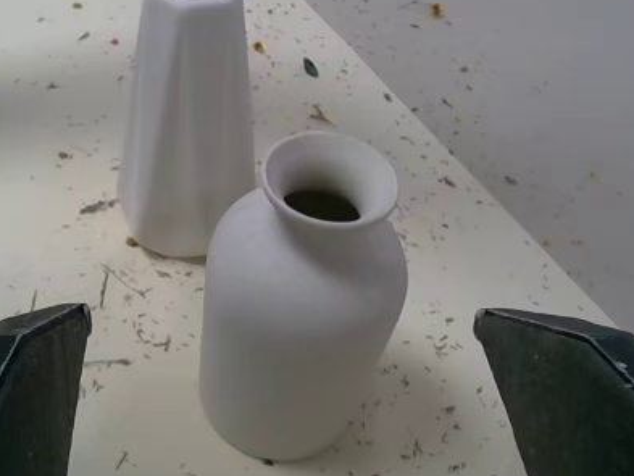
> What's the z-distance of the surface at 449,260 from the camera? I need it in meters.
~0.394 m.
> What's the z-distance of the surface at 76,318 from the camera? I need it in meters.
~0.094 m.
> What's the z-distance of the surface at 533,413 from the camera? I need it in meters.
~0.093 m.
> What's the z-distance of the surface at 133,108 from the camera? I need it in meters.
~0.304 m.
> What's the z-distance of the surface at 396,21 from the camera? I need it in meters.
~0.591 m.
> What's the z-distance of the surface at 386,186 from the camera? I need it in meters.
~0.214 m.
